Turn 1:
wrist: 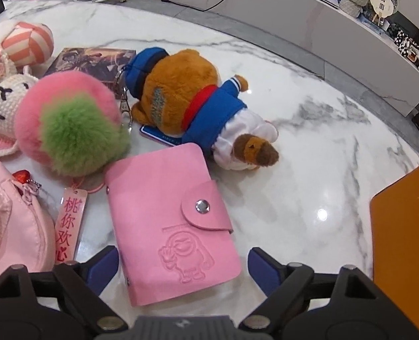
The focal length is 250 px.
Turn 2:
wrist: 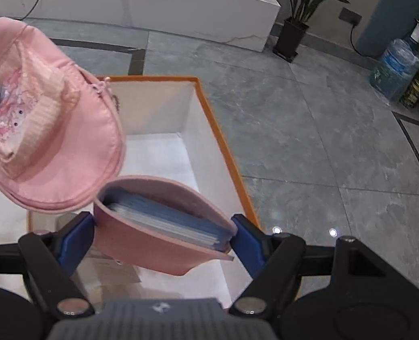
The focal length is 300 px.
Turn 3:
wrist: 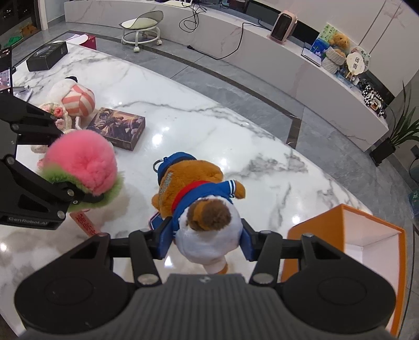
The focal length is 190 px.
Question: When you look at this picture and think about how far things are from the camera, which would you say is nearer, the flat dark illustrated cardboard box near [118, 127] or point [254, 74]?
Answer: The flat dark illustrated cardboard box near [118, 127]

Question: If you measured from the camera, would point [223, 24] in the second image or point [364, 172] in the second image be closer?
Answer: Point [364, 172] in the second image

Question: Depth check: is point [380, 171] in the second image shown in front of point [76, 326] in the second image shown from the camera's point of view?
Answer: No

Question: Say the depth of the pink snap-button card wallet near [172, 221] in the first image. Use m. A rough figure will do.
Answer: 0.16 metres

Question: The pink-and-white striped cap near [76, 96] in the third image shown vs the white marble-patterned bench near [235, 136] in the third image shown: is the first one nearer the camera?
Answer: Yes

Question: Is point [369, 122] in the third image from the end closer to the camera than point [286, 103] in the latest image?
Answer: Yes

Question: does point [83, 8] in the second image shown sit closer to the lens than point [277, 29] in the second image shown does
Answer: Yes

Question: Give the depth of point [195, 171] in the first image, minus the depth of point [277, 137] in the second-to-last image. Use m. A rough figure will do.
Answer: -1.01 metres

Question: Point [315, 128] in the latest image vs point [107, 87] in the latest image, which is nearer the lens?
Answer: Point [107, 87] in the latest image

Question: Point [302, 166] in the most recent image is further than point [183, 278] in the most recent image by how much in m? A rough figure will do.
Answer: 0.30 metres

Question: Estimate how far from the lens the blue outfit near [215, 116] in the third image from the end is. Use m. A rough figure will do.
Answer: 0.17 metres

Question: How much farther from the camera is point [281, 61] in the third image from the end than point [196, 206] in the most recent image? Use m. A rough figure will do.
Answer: 0.22 metres

